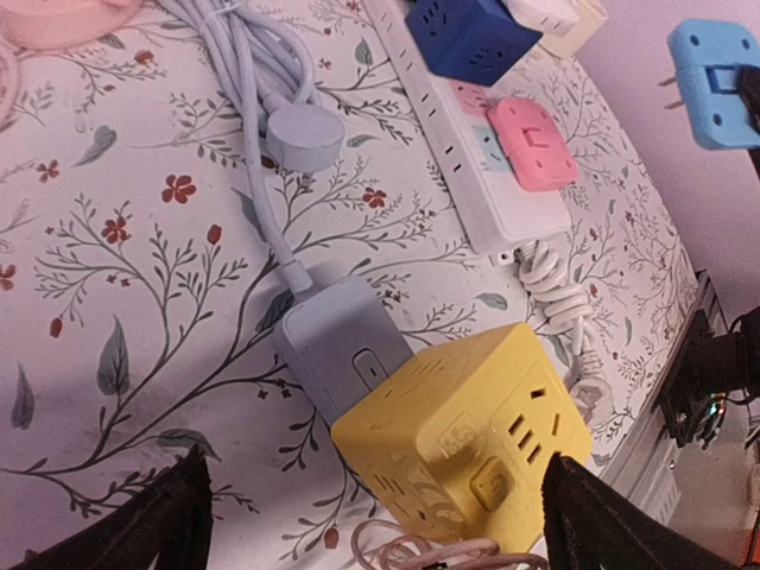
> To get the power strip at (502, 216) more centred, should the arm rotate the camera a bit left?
no
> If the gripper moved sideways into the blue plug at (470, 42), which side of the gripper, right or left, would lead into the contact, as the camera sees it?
right
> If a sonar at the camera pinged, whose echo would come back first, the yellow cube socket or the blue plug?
the yellow cube socket
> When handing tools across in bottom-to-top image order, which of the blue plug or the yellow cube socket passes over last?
the blue plug
